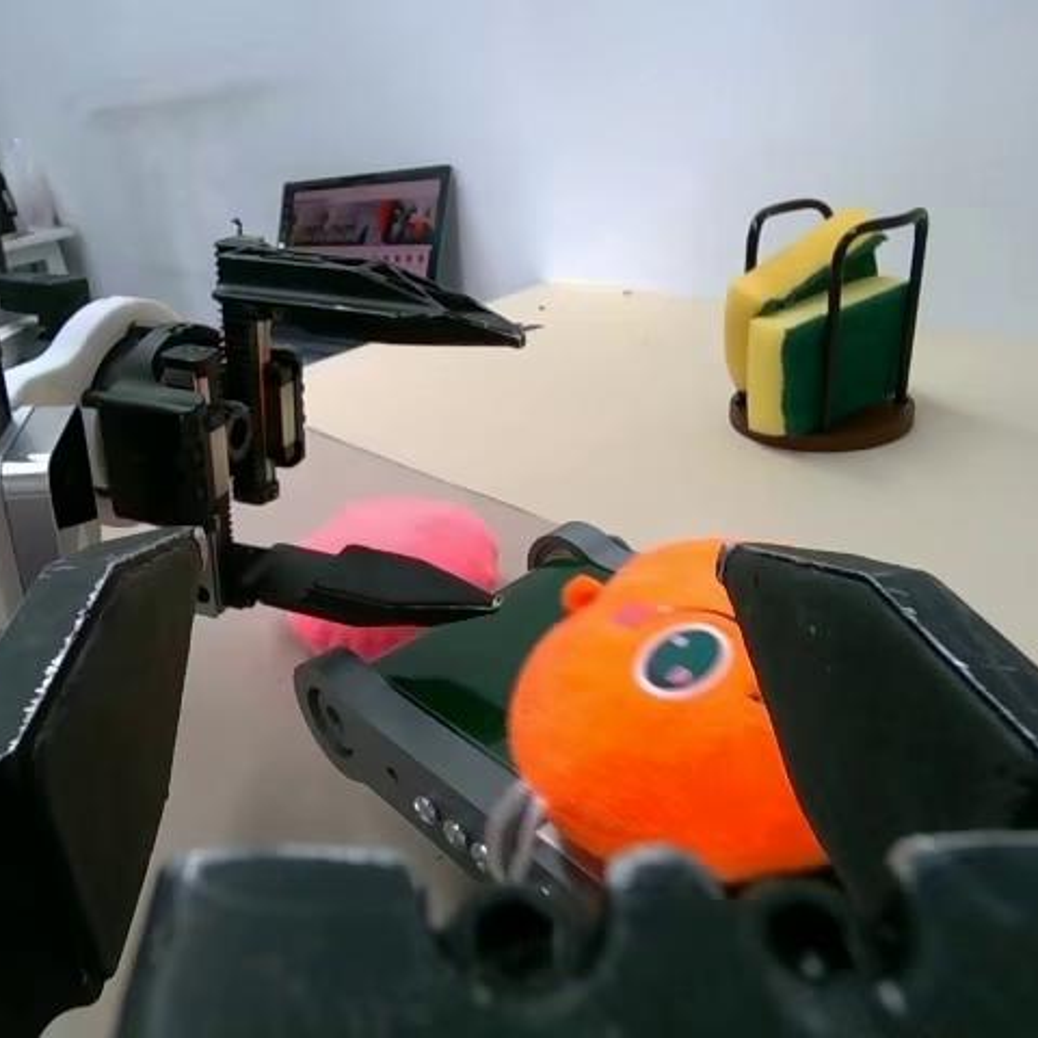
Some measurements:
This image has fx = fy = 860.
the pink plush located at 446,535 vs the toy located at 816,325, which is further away toy
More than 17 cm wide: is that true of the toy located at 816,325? nope
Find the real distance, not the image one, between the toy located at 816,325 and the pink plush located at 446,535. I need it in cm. 25.4
